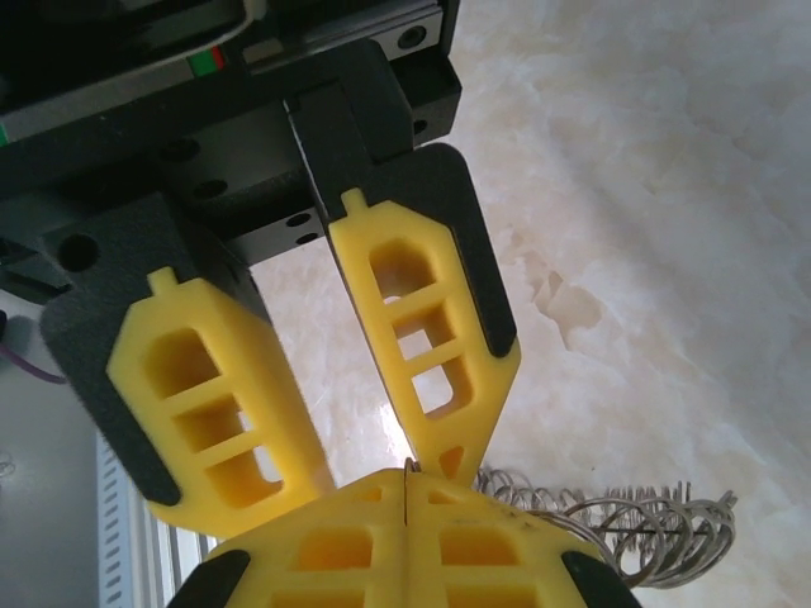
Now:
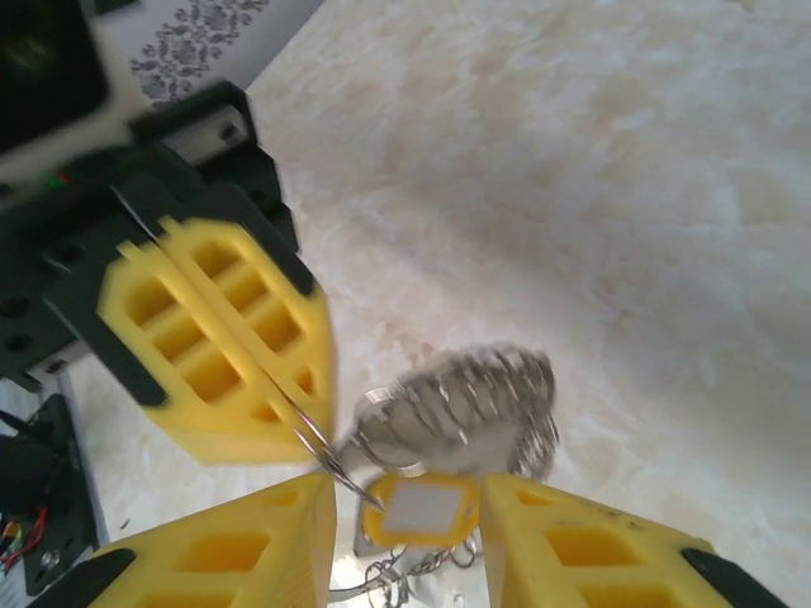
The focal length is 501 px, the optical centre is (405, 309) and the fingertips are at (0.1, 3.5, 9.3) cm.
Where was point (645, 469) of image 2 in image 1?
[788, 512]
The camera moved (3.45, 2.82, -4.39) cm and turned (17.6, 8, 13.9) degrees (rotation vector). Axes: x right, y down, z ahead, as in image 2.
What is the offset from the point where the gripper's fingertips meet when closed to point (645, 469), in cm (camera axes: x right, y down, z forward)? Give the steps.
In image 1: (788, 512)
Lens distortion: small
Corrected for the turn = (788, 512) rotated by (-17.6, -8, -13.9) degrees = (791, 583)
Shift in x = 791 - 645 = 146 px
Pixels from centre = 791 - 405 = 386 px
Depth = (focal length × move right - pixels from centre × move ahead) / shift = (501 × 3.45 - 386 × (-4.39)) / 146 = (1728.45 - (-1694.54)) / 146 = 3422.99 / 146 = 23.4 cm
Right of the camera ≈ 11.3 cm
Down from the camera ≈ 7.6 cm
From the fingertips = (right, down, depth) - fingertips = (11.3, 7.6, 23.4) - (0.1, 3.5, 9.3) = (11.2, 4.1, 14.1) cm
Would the fingertips close on that exact spot? no
